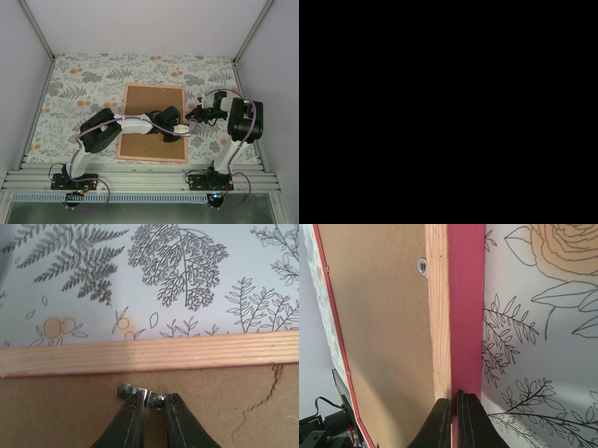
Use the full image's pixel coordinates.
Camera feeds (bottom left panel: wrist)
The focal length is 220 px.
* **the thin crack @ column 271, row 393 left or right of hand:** right
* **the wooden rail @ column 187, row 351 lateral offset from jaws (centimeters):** 1.6 right
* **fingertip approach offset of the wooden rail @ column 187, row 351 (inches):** 0.7
